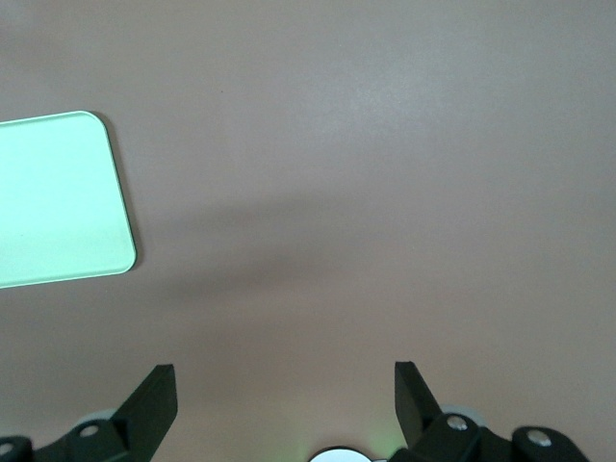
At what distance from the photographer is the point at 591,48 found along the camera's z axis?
535 millimetres

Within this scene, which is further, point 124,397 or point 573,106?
point 124,397

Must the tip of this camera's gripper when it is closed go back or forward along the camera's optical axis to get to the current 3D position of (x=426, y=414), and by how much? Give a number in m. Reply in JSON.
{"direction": "back", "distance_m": 0.051}

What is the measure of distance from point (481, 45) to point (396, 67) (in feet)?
0.417

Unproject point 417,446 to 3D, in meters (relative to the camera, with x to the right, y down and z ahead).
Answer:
(0.027, 0.054, 0.093)

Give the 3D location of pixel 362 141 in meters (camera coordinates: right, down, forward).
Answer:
(0.080, -0.142, 0.576)

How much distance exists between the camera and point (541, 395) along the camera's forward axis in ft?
2.171

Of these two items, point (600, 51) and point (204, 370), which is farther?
point (204, 370)

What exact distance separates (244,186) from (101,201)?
0.238 metres

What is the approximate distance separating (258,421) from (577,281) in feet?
2.007

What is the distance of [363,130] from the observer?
573mm

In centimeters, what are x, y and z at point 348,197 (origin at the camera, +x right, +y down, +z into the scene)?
(6.1, -5.6, 59.6)

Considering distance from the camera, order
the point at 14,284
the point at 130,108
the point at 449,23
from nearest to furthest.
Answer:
the point at 449,23 < the point at 130,108 < the point at 14,284

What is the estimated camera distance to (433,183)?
58.7cm

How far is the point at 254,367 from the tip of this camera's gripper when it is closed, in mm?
544

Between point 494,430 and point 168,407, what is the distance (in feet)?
2.402

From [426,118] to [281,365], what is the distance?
481 millimetres

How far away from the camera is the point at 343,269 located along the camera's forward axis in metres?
0.623

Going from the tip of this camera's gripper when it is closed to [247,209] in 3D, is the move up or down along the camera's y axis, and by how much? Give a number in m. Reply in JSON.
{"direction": "up", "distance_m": 0.098}

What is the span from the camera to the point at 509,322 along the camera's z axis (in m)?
0.634

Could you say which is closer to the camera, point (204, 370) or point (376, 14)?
point (376, 14)

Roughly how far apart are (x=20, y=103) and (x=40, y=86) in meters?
0.045

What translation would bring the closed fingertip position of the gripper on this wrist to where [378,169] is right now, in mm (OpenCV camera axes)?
(118, -158, 421)

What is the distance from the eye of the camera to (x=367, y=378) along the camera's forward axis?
2.187 ft

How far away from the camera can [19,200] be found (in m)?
0.608

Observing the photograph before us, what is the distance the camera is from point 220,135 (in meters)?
0.581

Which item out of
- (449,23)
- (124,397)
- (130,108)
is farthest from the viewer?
(124,397)
